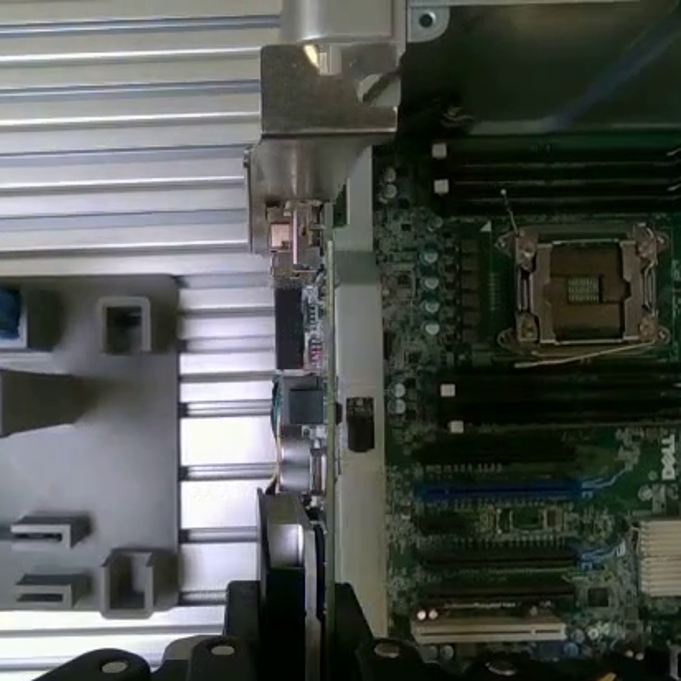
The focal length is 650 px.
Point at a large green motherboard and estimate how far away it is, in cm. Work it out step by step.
Position in the image: (579, 281)
Edges: (571, 137), (583, 654)
Apparent size = sqrt((583 - 571)^2 + (654 - 137)^2) = 517 px
True size ≈ 30.1 cm
Distance from the camera = focal length * true size / apparent size = 650 * 30.1 / 517 = 37.8 cm
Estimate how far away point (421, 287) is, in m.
0.379
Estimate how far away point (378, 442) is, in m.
0.233
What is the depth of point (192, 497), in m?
0.404
